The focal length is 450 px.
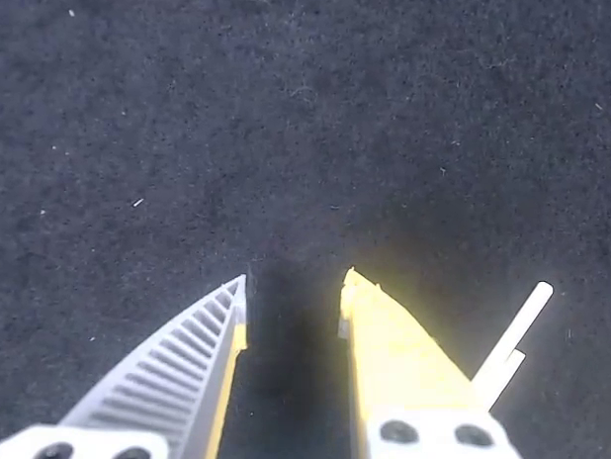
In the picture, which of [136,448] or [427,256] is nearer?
[136,448]

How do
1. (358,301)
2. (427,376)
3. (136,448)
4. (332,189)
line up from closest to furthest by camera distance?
1. (136,448)
2. (427,376)
3. (358,301)
4. (332,189)

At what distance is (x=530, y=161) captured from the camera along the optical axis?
0.519 feet

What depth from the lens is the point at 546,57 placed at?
0.155m

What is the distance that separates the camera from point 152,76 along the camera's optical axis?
0.418 ft

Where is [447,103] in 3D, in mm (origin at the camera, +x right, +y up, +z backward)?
(47, 42, -149)

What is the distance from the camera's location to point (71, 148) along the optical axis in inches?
4.95

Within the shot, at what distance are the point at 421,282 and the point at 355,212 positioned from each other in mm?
34

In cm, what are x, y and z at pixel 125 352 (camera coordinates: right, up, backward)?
(-5.5, -3.7, -13.6)

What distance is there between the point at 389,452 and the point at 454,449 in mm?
10

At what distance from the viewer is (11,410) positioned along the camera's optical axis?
0.431 feet

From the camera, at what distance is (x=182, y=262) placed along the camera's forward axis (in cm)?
13.6

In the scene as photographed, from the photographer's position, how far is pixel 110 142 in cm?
12.8

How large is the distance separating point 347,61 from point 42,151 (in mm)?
93

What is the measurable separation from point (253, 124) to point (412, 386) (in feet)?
0.284

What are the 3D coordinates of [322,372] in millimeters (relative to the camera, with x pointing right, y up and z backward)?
(6, -48, -151)

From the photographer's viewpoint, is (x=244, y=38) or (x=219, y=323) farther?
(x=244, y=38)

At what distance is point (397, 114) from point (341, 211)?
1.42 inches

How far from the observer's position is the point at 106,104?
0.413ft

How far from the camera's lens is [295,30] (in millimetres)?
135

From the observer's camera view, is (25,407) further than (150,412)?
Yes

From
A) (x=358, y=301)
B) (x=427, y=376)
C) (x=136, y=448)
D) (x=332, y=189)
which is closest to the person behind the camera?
(x=136, y=448)

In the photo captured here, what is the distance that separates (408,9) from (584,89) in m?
0.071
